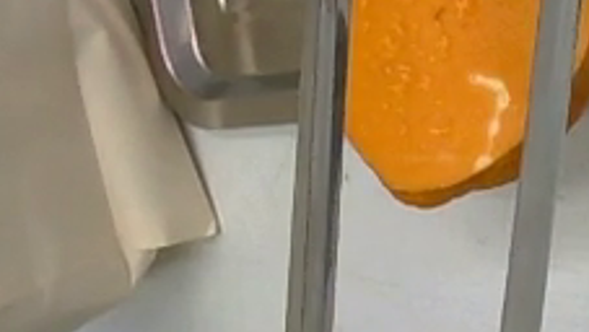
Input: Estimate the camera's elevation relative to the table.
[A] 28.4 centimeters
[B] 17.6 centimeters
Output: A
